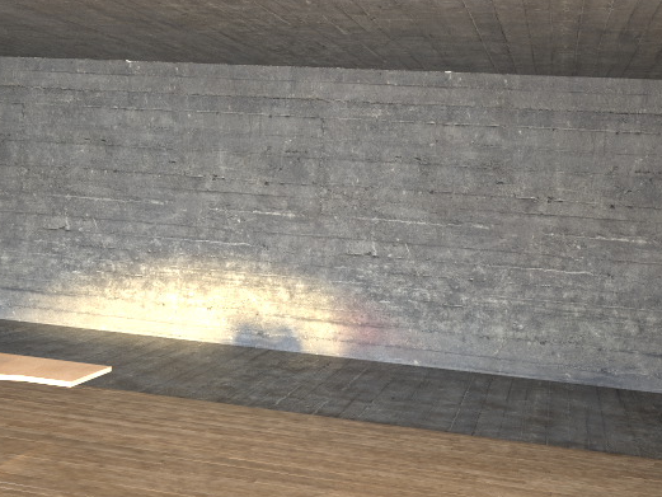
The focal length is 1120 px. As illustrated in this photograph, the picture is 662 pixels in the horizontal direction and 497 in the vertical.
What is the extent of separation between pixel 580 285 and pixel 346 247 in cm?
202

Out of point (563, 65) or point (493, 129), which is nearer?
point (563, 65)

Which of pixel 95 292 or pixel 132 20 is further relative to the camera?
pixel 95 292

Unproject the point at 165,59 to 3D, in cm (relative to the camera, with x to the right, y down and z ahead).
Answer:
(-151, -173, 1013)

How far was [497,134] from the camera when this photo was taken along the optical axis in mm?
9888

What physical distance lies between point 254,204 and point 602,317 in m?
3.18

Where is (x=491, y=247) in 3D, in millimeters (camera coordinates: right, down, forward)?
(1373, -15, 9937)

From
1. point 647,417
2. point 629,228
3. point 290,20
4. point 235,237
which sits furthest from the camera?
point 235,237

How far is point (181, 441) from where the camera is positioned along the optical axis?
622 centimetres

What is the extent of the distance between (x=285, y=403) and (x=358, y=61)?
312cm

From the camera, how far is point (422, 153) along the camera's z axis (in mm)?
10011

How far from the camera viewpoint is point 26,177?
10.8 metres

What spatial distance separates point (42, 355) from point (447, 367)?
3532mm

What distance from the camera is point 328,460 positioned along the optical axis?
20.0 ft

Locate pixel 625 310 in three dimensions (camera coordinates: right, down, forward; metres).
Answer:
(2.45, 0.52, 9.75)

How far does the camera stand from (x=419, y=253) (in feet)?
33.0

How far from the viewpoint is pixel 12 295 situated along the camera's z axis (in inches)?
427

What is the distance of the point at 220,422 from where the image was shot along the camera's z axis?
6781mm

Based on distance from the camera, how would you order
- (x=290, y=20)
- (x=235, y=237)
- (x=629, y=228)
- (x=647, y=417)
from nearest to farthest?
(x=290, y=20) < (x=647, y=417) < (x=629, y=228) < (x=235, y=237)

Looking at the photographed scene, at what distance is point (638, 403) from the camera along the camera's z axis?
9.14 meters

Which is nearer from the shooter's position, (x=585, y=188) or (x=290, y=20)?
(x=290, y=20)

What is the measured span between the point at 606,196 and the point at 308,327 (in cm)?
282

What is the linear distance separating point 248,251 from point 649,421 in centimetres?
381
